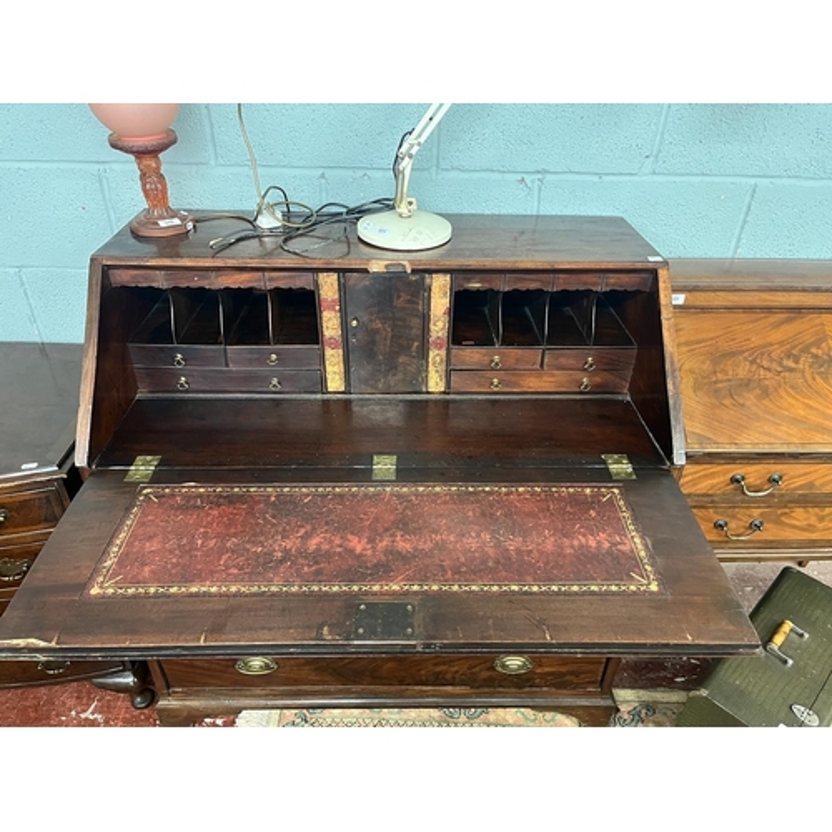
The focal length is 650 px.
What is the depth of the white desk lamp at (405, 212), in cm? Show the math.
Edges: (433, 102), (434, 249)
Physical span ≈ 31.8 cm
Span in the image = √((434 − 433)² + (249 − 102)²) = 147 px
Depth = focal length × physical span / span in the image = 650 × 31.8 / 147 = 140.6 cm
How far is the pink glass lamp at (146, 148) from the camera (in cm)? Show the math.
Edges: (134, 103), (151, 238)
Physical span ≈ 29.1 cm
Span in the image = √((151 − 134)² + (238 − 103)²) = 136 px
Depth = focal length × physical span / span in the image = 650 × 29.1 / 136 = 139.1 cm
